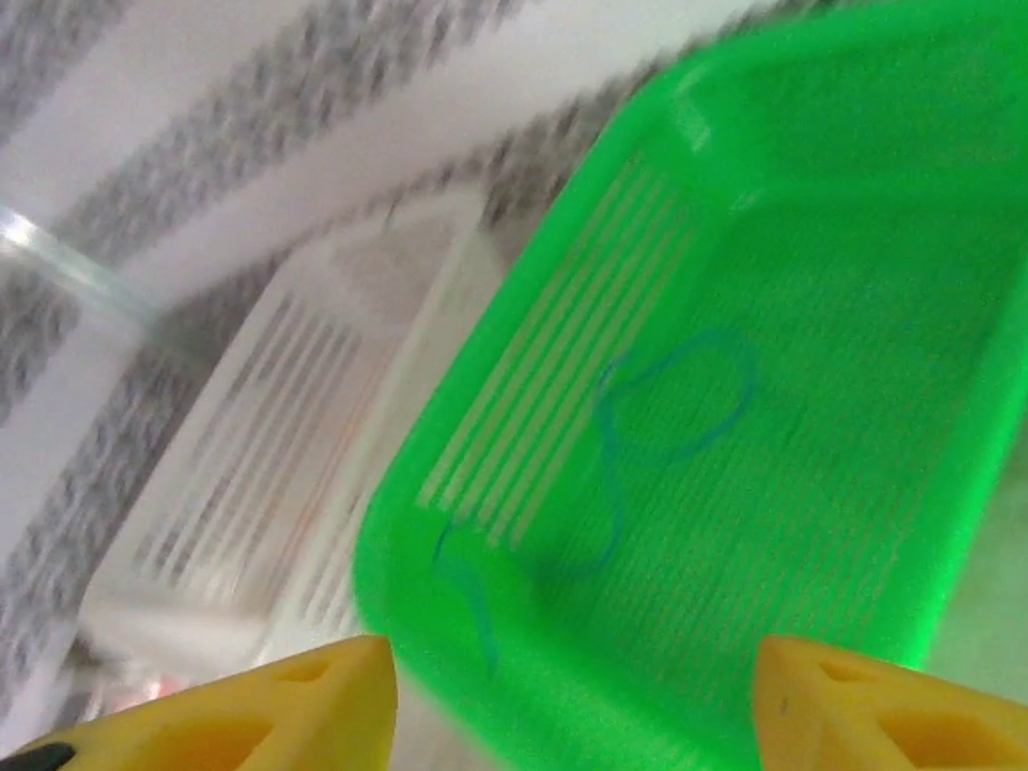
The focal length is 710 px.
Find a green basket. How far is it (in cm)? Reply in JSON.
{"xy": [723, 422], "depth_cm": 37.6}
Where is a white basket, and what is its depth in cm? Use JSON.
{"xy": [220, 579], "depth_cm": 54.6}
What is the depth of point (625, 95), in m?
0.450
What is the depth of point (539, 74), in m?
0.448
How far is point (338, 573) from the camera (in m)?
0.379
